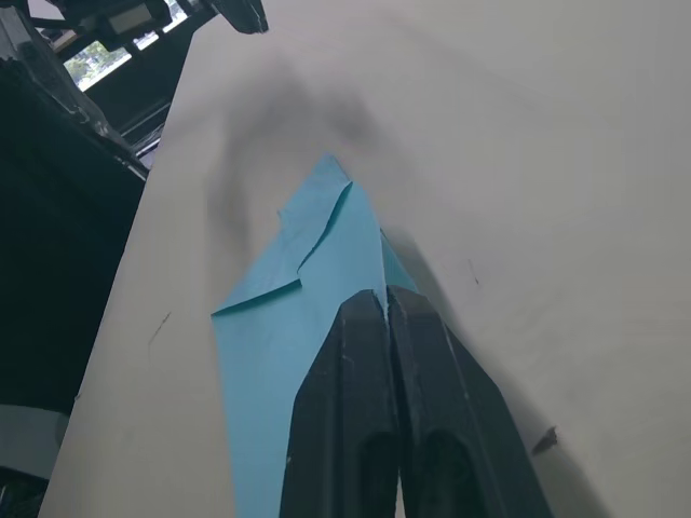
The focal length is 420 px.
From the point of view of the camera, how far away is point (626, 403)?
9.6cm

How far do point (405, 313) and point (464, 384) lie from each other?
0.017 meters

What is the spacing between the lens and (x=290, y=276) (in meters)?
0.166

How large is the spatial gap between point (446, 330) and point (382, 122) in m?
0.163

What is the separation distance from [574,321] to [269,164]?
7.48 inches

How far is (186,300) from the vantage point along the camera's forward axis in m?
0.211

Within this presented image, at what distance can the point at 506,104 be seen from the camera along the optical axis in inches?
6.83

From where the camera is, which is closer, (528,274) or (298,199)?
(528,274)

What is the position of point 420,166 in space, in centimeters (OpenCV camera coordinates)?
(3.1, -3.7, 17.6)

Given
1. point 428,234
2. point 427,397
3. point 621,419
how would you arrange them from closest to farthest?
point 427,397, point 621,419, point 428,234

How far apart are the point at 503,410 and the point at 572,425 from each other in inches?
1.93

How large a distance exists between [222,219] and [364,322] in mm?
183

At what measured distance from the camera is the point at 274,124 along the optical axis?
0.281 meters

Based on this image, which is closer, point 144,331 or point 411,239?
point 411,239

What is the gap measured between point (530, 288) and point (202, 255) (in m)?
0.170

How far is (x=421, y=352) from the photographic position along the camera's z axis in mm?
68

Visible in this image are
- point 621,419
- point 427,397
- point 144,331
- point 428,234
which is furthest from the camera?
point 144,331

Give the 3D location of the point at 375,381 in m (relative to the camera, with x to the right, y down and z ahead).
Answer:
(0.004, 0.019, 0.064)

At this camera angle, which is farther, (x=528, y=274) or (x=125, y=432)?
(x=125, y=432)

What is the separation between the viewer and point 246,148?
0.281m

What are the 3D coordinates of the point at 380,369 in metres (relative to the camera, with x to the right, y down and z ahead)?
(0.005, 0.018, 0.066)

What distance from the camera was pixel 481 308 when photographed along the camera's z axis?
0.127 m

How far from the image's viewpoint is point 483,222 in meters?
0.143
